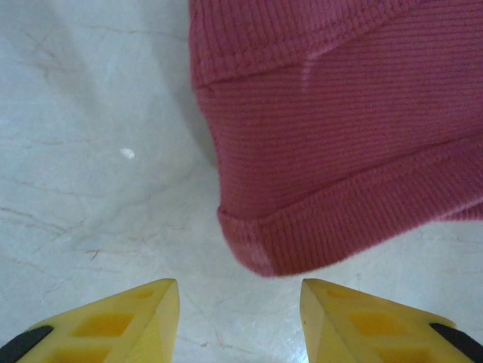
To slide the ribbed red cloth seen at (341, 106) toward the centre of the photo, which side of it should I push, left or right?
Right.

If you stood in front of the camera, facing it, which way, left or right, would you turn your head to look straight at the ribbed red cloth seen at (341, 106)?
Left.

